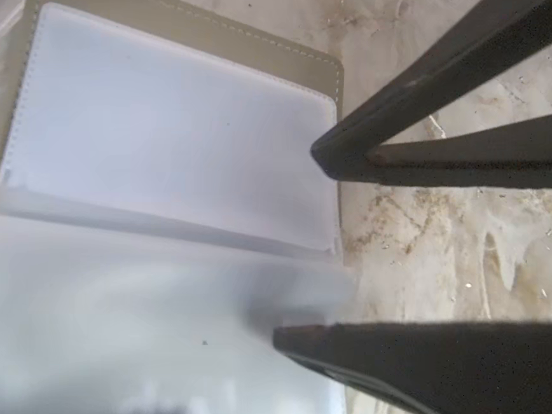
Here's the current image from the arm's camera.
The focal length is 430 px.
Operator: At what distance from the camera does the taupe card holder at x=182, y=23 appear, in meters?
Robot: The taupe card holder at x=182, y=23 sits about 0.135 meters away.
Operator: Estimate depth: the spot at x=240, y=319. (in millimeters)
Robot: Approximately 109 millimeters.
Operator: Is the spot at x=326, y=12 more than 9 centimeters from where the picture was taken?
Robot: Yep.
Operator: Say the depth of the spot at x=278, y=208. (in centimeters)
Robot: Roughly 12.9 centimeters.
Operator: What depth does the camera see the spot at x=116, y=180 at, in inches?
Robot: About 4.2 inches from the camera.
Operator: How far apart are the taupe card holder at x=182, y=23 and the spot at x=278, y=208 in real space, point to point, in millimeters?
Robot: Straight line: 63 millimeters.
